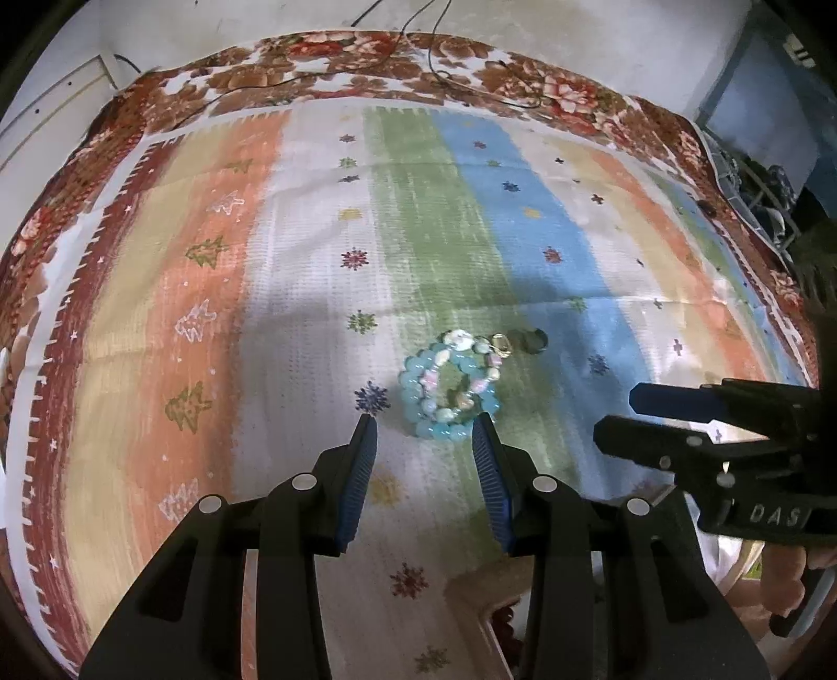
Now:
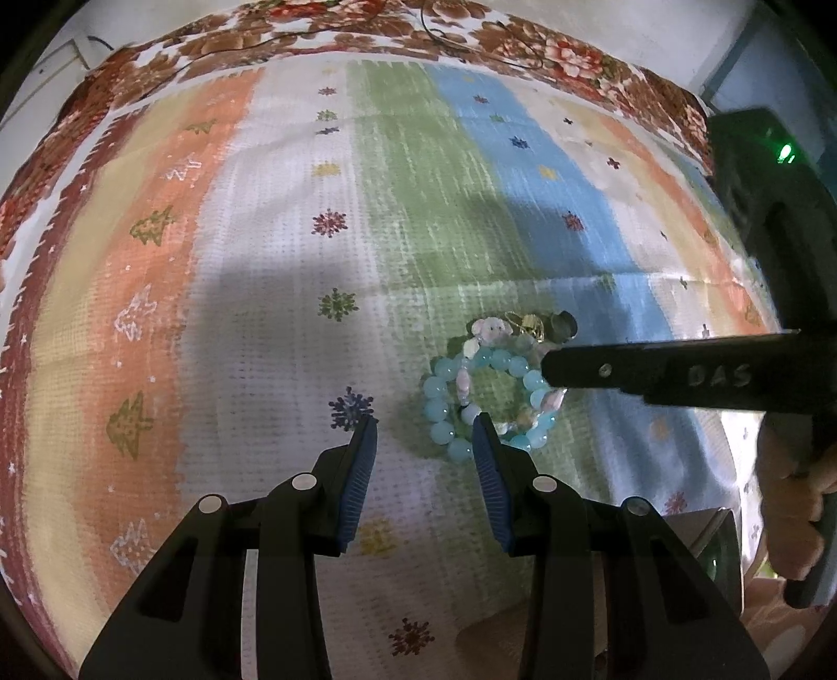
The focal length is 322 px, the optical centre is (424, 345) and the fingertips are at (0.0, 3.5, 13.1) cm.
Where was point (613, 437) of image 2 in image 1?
[578, 429]
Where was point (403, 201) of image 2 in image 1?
[411, 241]
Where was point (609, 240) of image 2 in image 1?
[584, 270]
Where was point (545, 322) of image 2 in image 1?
[521, 337]
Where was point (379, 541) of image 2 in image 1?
[387, 494]
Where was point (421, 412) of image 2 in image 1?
[423, 401]
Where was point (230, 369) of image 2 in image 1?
[281, 365]
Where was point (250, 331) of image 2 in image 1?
[296, 338]
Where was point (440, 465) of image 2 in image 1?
[436, 441]
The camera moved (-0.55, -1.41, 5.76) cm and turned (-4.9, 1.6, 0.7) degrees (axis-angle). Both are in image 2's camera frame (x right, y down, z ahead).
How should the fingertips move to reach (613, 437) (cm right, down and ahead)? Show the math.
Match in image 1: (578, 429)
Lens distortion: too large to triangulate
Depth: about 16.8 cm
Right of the camera: about 11.7 cm
Down from the camera: about 5.7 cm
Offset = (right, down, depth) - fingertips = (11.7, 5.7, 16.8) - (0.0, 3.5, 13.1) = (11.7, 2.2, 3.7) cm
Would the fingertips close on that exact spot? no
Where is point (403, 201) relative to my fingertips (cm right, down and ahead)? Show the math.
Match in image 1: (411, 241)
Lens distortion: too large to triangulate
Depth: about 20.6 cm
Right of the camera: about -1.4 cm
Down from the camera: about -10.0 cm
Offset = (right, down, depth) - fingertips = (-1.4, -10.0, 20.6) - (0.0, 3.5, 13.1) = (-1.4, -13.5, 7.5) cm
Would the fingertips close on that exact spot? no
